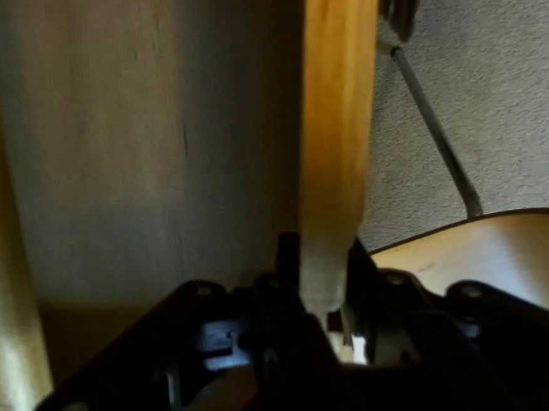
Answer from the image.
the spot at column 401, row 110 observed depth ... 0.795 metres
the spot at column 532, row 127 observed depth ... 0.803 metres
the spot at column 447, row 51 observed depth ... 0.770 metres
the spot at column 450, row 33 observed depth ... 0.761 metres
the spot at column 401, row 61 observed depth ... 0.748 metres
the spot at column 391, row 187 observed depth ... 0.837 metres
